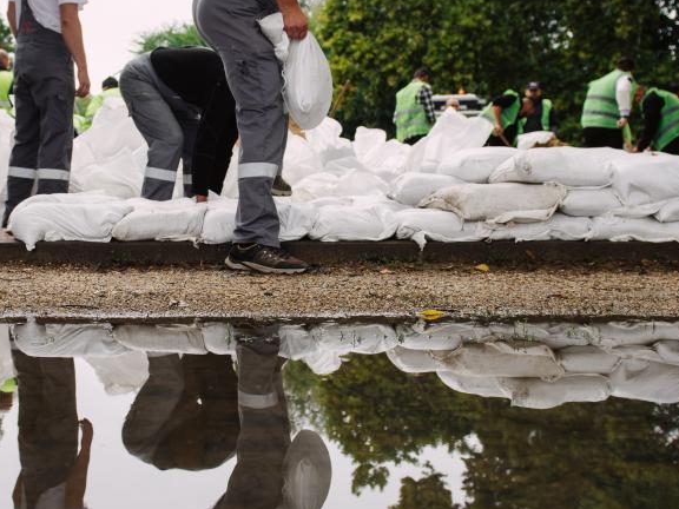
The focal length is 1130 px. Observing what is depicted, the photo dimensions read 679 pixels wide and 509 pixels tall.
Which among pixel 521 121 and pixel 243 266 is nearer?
pixel 243 266

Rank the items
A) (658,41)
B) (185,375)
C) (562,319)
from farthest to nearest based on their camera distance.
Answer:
(658,41), (562,319), (185,375)

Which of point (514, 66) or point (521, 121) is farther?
point (514, 66)

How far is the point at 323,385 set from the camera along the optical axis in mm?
3035

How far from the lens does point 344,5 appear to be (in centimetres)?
3894

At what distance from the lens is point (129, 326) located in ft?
12.7

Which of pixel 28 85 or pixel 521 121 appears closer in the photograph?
pixel 28 85

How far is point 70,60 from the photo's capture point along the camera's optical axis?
22.0ft

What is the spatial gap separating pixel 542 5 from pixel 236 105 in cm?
2705

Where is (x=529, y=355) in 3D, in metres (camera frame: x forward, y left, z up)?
(3.49, -0.57, -0.30)

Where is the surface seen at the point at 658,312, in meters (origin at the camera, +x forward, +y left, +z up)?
(4.33, -1.17, -0.22)

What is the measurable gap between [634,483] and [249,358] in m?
1.40

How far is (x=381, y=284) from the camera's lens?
494cm

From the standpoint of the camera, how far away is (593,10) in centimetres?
2958

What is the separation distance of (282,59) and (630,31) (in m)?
24.8

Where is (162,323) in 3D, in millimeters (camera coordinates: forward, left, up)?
(3938, 622, -242)

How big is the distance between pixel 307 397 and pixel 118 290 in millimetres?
1918

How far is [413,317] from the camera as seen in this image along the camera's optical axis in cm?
417

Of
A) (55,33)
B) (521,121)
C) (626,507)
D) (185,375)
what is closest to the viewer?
(626,507)

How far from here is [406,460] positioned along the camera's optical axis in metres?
2.38

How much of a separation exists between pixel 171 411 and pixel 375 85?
3410cm

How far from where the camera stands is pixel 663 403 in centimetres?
288

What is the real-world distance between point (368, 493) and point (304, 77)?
11.0ft
